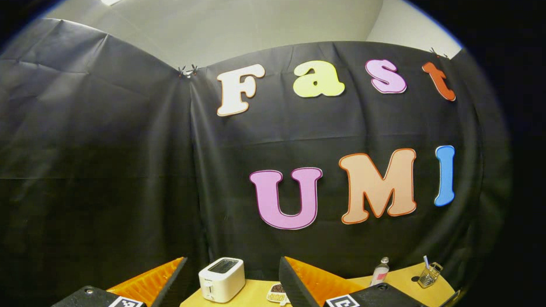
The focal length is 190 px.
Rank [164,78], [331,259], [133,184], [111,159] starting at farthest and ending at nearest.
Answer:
[164,78] > [331,259] > [133,184] > [111,159]

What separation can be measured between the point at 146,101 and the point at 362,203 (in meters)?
1.018

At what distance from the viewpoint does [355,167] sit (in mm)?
716

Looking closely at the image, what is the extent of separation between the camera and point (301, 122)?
0.796m

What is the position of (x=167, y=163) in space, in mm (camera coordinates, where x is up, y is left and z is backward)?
(-37, 435, -690)

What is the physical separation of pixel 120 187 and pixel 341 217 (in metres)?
0.836

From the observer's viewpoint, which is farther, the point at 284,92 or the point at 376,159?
the point at 284,92

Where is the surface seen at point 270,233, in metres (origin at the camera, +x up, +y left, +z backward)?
(-0.397, -0.002, -0.753)

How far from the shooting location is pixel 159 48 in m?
1.042

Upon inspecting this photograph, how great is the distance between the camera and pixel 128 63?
0.534 meters

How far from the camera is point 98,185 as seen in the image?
35.7 cm

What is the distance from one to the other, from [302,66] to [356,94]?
0.986 feet

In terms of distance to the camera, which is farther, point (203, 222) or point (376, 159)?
point (203, 222)

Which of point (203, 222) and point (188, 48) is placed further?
point (188, 48)

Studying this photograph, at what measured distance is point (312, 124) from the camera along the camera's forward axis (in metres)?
0.787

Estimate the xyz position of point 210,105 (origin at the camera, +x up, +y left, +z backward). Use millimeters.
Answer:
(303, 325, -949)

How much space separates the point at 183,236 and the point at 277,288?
486 mm

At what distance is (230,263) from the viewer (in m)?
0.620

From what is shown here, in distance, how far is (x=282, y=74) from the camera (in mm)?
862

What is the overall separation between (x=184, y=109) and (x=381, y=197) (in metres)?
1.069

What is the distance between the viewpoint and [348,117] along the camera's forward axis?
768 millimetres

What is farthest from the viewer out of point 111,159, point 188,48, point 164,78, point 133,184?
point 188,48

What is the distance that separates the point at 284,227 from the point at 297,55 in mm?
962
